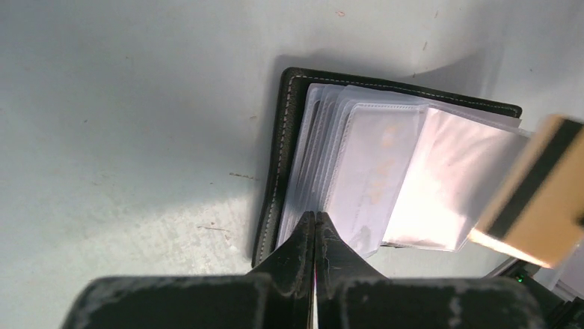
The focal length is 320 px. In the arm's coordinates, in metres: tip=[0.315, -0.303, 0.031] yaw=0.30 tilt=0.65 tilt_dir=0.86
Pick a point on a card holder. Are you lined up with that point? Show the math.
Card holder: pixel (297, 78)
Going straight down, the gripper lands at: (292, 197)
Offset right in the picture: about 0.001 m
Offset up in the picture: about 0.061 m
Picture right, in the arm's axes = (cos(yaw), sin(yaw)) = (cos(0.30), sin(0.30)) = (0.955, 0.296)
Picture up, in the arm's axes = (-sin(yaw), cos(yaw)) = (-0.296, 0.955)
Move = offset right * picture right + offset up * picture up = 0.001 * (0.955, 0.296) + 0.061 * (-0.296, 0.955) = (-0.017, 0.059) m
New position = tip + move = (0.315, -0.303) + (-0.017, 0.059) = (0.298, -0.244) m
Length of the move = sqrt((-0.017)^2 + 0.059^2) = 0.061 m
Lined up (within 0.02 m)? 0.061 >= 0.02, so no
